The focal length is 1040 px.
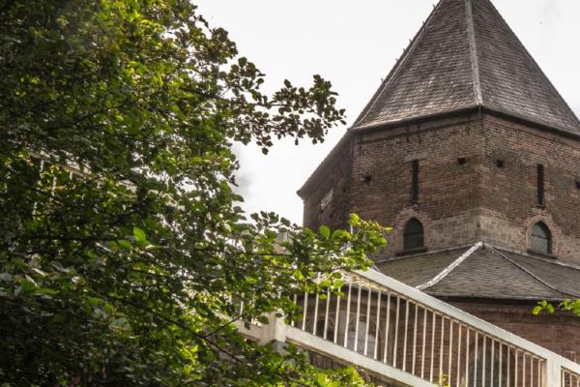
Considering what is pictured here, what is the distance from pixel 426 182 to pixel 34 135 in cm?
2290

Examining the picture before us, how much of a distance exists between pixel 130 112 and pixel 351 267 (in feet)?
5.65

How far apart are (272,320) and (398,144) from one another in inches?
768

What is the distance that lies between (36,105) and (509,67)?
27.5 m

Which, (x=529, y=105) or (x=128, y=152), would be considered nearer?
(x=128, y=152)

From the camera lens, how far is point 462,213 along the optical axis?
89.6 ft

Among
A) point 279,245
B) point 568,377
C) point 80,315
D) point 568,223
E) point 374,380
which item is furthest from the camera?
point 568,223

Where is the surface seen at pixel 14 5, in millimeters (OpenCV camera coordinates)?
(-1591, -1088, 6340)

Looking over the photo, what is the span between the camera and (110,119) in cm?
618

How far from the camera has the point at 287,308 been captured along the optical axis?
20.7 feet

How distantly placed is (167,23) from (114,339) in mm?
3796

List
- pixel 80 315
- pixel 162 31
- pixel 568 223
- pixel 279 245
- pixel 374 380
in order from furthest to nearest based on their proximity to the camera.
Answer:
pixel 568 223 → pixel 374 380 → pixel 162 31 → pixel 279 245 → pixel 80 315

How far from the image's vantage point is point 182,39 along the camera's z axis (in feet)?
30.8

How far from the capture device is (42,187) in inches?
238

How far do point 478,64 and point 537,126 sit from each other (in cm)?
314

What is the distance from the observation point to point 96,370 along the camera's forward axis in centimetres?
537

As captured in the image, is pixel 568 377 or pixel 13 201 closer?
pixel 13 201

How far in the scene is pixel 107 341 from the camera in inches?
211

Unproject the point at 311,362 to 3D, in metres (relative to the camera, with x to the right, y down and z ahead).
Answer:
(0.21, 1.63, 10.09)

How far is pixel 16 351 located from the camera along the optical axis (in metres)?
5.43

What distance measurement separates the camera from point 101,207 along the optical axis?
5.90m

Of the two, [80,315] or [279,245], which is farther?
[279,245]

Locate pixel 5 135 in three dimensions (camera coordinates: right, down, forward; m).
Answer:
(-1.47, -0.29, 5.63)
